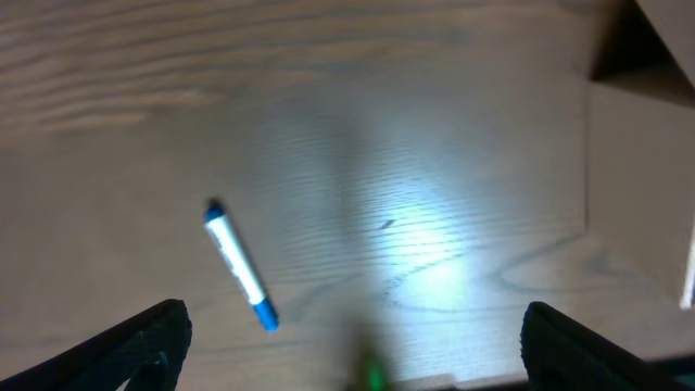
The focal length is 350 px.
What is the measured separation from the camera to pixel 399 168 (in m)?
0.287

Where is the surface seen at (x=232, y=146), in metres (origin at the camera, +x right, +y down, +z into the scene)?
(-0.092, -0.039, 0.276)

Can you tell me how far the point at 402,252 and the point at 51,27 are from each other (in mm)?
312

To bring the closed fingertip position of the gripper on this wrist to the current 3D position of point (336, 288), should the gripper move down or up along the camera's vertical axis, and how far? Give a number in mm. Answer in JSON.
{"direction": "down", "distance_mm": 55}

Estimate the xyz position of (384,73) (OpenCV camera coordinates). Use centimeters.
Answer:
(2.5, -8.9, 25.4)

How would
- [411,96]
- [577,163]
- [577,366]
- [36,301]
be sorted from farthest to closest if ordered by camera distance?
[36,301], [577,163], [411,96], [577,366]

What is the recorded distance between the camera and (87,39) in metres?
0.240

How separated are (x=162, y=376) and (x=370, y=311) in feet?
0.927

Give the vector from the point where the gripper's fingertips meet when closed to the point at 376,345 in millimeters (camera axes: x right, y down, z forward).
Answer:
(29, 126, 280)

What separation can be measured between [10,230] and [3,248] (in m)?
0.022

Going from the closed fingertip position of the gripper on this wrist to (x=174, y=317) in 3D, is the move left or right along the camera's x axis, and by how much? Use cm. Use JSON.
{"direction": "left", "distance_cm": 4.7}

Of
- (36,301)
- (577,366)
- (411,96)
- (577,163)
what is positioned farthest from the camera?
(36,301)

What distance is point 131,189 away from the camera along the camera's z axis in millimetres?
290

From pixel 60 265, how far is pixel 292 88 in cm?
27.4

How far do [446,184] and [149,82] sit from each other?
240 mm

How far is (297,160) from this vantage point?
0.282 m

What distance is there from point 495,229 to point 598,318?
0.171 m

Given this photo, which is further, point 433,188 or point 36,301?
point 36,301

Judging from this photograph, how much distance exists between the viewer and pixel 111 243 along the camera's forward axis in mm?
313

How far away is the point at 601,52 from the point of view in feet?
0.819

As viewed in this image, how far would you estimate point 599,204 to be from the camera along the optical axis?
289 millimetres

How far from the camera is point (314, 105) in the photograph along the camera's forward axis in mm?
263

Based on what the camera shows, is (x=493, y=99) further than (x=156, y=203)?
No

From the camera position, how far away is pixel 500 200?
11.84 inches

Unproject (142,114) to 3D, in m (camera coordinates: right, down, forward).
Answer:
(-0.156, -0.061, 0.264)

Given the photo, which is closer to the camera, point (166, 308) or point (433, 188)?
point (166, 308)

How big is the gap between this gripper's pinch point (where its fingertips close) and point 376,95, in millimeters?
199
